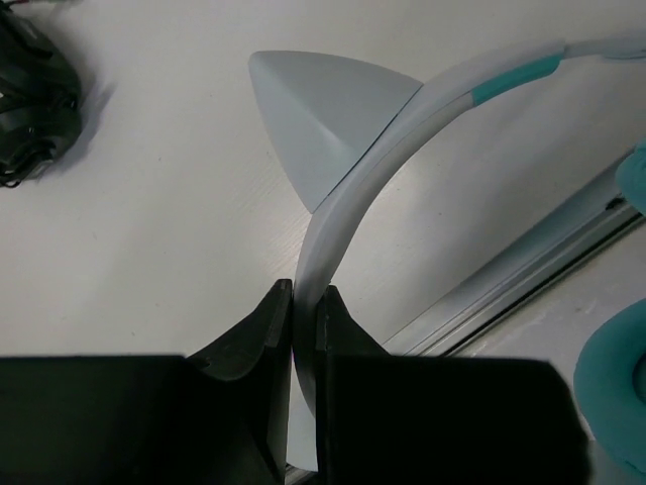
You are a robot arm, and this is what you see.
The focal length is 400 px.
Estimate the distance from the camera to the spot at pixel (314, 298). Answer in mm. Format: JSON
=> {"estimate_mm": 130}
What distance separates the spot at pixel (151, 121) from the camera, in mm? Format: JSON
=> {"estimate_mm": 362}
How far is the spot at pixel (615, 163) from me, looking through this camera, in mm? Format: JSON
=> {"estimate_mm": 266}
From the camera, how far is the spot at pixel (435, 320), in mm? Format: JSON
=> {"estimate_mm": 325}
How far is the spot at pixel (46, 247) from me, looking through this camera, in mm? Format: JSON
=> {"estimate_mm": 433}
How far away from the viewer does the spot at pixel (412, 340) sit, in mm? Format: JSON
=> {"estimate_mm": 334}
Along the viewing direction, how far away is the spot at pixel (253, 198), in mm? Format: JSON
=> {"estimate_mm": 349}
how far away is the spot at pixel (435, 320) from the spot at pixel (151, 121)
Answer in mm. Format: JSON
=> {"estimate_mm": 307}
